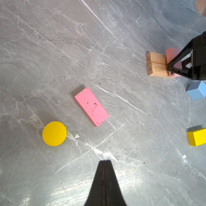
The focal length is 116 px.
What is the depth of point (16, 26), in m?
0.189
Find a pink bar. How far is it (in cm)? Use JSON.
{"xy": [172, 53], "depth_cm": 26.4}
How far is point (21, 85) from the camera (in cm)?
17.6
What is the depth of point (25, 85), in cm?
17.8
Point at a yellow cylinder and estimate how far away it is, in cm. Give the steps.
Position in the image: (54, 133)
Edge pixels: (46, 125), (62, 142)
Span in the image = sqrt((62 - 46)^2 + (142 - 125)^2) = 23 px
Actual span ≈ 3.0 cm
Distance from the camera = focal length * actual span / span in the image = 116 * 3.0 / 23 = 15.1 cm
